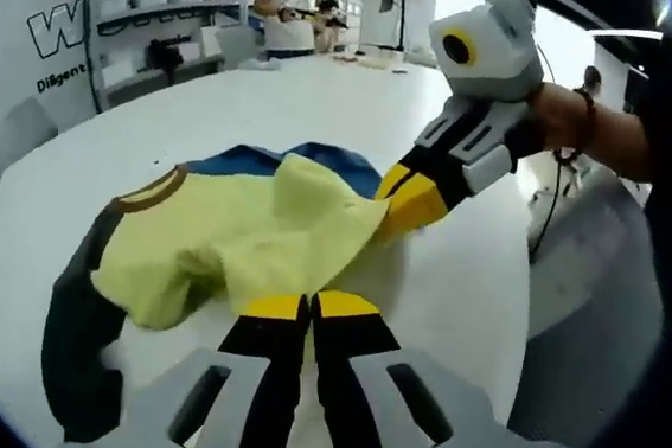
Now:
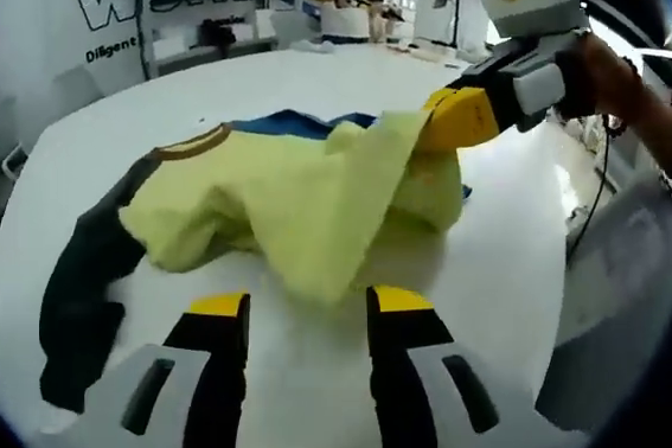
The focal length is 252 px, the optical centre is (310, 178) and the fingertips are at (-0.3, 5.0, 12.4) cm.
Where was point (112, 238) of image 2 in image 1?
[91, 305]
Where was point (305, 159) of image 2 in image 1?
[261, 200]
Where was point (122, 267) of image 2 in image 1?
[109, 333]
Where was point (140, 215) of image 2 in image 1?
[113, 278]
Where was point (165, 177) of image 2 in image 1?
[129, 231]
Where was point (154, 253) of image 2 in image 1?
[137, 315]
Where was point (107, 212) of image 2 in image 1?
[79, 278]
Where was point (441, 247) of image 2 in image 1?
[404, 257]
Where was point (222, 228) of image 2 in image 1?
[196, 283]
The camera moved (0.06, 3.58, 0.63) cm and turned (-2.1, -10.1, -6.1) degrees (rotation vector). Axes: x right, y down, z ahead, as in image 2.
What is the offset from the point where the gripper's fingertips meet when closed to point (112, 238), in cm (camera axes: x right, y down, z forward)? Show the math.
Match in image 1: (91, 305)
Lens distortion: too large to triangulate
Depth ≈ 19.2 cm
Right of the camera ≈ -20.2 cm
Down from the camera ≈ 6.1 cm
From the fingertips = (right, down, depth) - fingertips = (-20.2, 6.1, 19.2) - (-0.3, 5.0, 12.4) = (-19.9, 1.1, 6.8) cm
Between the fingers? no
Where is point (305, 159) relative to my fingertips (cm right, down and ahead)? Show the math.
Match in image 1: (261, 200)
Lens distortion: small
Without the rotation = (261, 200) rotated by (2.1, 10.1, 6.1) degrees = (304, 188)
Parallax in y = 188 - 159 = 29 px
Pixels from centre = 188 - 178 = 10 px
Depth = (focal length · move down - pixels from centre · move ahead) / parallax = (252 · 3.58 - 10 · 0.63) / 29 = (902.16 - 6.3) / 29 = 895.86 / 29 = 30.9 cm
Right of the camera = (x - centre x) · depth / focal length = (305 - 310) · 30.9 / 252 = -0.6 cm
Down from the camera = (y - centre y) · depth / focal length = (159 - 178) · 30.9 / 252 = -2.3 cm
From the fingertips = (right, down, depth) - fingertips = (-0.6, -2.3, 30.9) - (-0.3, 5.0, 12.4) = (-0.3, -7.3, 18.5) cm
Between the fingers? no
